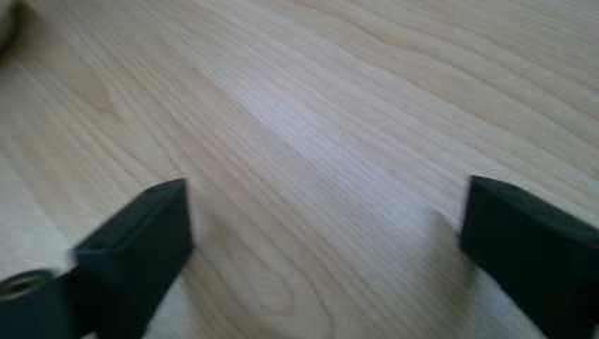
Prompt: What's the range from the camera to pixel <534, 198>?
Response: 7.1 centimeters

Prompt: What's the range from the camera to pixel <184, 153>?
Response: 11.9 centimeters

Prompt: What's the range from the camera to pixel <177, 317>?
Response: 9.3 centimeters

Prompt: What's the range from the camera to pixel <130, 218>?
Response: 6.6 centimeters

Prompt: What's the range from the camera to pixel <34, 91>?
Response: 13.5 centimeters

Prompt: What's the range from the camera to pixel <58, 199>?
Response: 11.1 centimeters

